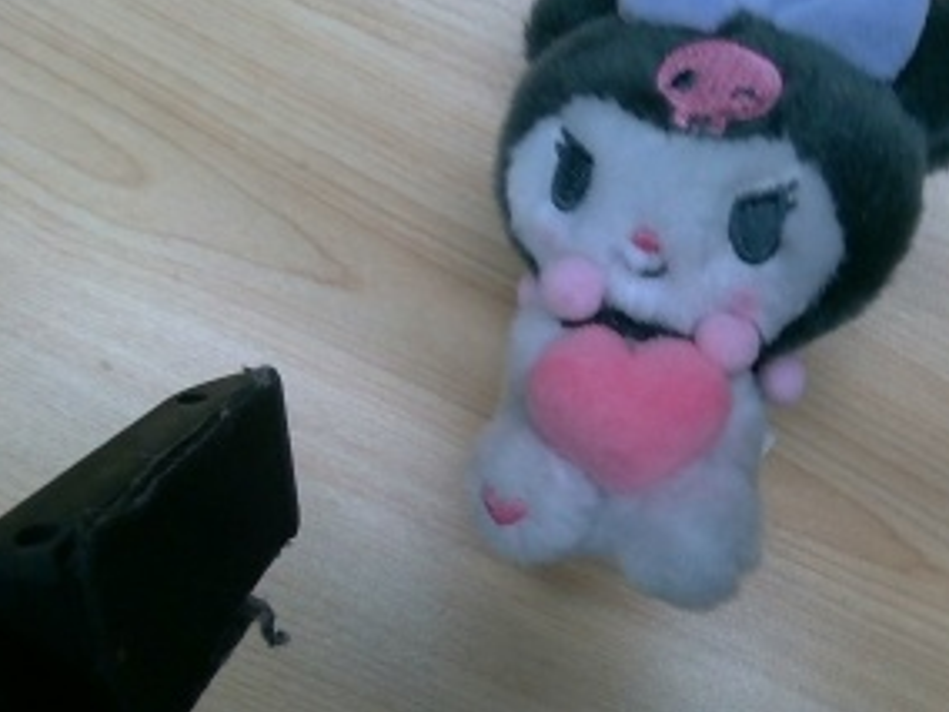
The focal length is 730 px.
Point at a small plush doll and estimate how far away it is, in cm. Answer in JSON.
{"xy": [743, 105], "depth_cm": 10.6}
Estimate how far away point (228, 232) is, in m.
0.154
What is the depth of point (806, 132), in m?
0.104
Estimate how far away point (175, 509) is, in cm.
6.8
